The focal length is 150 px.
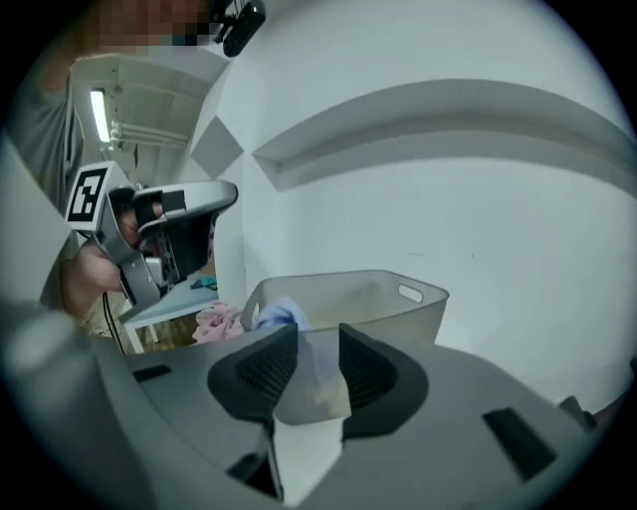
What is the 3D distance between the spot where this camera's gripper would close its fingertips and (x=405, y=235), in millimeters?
430

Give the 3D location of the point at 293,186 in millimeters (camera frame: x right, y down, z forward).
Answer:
(-114, -309, 644)

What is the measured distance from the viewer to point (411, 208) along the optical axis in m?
0.399

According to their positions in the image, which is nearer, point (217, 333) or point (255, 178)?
point (217, 333)

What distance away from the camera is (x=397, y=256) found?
0.439 metres

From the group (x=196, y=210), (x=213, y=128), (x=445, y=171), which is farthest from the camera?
(x=213, y=128)

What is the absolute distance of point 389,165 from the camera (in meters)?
0.413

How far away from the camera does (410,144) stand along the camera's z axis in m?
0.363

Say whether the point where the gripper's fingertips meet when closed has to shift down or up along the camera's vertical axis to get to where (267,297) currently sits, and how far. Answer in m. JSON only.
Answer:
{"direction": "down", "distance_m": 0.052}

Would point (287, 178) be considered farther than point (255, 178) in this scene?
Yes

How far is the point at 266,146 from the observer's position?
0.514m

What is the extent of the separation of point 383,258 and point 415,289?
0.167m

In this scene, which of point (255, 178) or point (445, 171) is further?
point (255, 178)

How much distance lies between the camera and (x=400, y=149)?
38.4 centimetres

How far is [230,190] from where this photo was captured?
141 millimetres

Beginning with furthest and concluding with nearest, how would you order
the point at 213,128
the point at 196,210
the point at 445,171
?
the point at 213,128 → the point at 445,171 → the point at 196,210

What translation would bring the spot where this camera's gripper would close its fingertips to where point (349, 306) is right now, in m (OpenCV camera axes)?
(0.101, 0.101, 0.323)

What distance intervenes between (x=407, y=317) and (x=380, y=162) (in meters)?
0.465

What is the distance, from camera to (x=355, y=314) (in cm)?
43.7

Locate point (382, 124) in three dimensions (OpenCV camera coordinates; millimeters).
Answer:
(217, -440, 388)

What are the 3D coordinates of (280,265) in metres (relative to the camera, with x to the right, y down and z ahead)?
(-0.189, 0.053, 0.732)

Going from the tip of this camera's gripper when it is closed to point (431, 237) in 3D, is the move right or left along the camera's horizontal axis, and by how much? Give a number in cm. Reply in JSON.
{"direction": "right", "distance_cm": 33.7}

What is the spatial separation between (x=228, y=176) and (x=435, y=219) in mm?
866

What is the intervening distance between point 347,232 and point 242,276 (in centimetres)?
46.7

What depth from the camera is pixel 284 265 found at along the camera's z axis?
2.401ft

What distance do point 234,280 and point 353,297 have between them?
549mm

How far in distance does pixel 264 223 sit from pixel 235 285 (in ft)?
1.053
